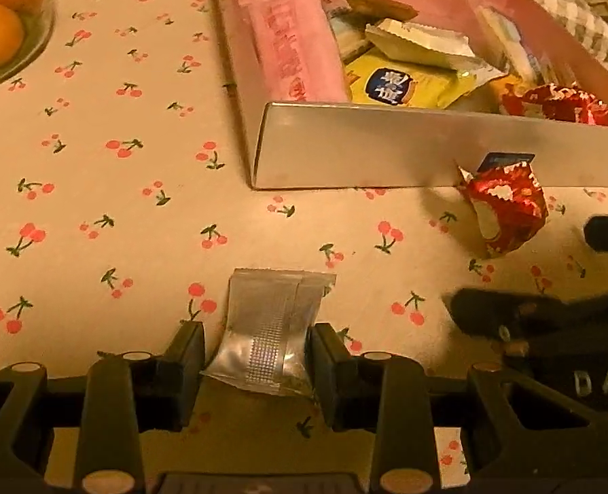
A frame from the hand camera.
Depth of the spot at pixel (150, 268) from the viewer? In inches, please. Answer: 7 in
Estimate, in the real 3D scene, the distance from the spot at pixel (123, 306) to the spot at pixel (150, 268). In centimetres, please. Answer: 2 cm
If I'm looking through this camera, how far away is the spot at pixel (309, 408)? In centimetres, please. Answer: 16 cm
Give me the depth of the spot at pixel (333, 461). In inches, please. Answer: 6 in
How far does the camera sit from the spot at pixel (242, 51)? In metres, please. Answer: 0.23 m
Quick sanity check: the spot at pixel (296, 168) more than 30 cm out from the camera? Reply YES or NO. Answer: NO
